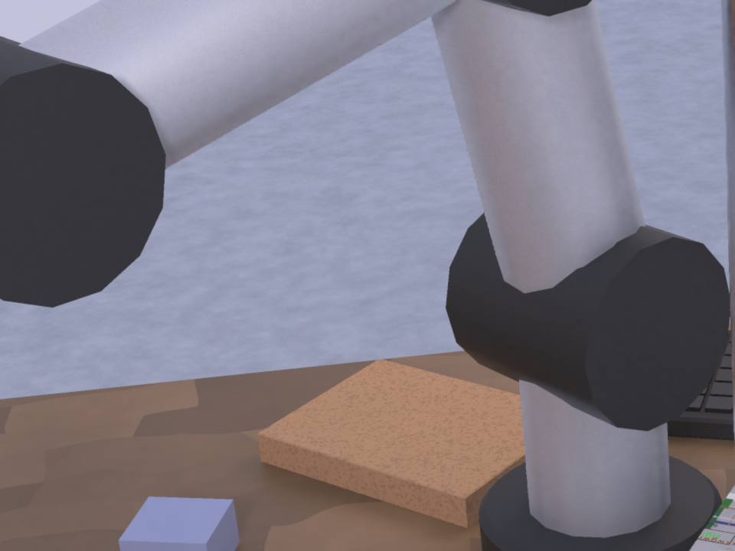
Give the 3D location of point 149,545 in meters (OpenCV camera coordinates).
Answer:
(-0.120, 0.149, 0.972)

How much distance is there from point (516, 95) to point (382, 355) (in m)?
2.32

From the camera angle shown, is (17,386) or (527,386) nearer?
(527,386)

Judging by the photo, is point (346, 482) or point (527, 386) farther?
point (346, 482)

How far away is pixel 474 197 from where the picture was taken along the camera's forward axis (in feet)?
12.48

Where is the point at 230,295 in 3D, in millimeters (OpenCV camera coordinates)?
(-268, 38, 3447)

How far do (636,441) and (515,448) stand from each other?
0.16 m

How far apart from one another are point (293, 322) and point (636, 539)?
94.60 inches

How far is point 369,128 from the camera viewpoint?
4.34 meters

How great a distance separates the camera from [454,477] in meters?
1.02

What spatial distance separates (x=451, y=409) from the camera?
1095 mm

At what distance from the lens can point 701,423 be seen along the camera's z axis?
1.06 meters

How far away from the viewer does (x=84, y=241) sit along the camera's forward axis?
712 millimetres

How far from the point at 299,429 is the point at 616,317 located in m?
0.31

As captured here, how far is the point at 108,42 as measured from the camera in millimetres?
718

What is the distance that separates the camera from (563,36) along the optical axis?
0.79 m

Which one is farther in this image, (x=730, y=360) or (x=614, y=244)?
(x=730, y=360)
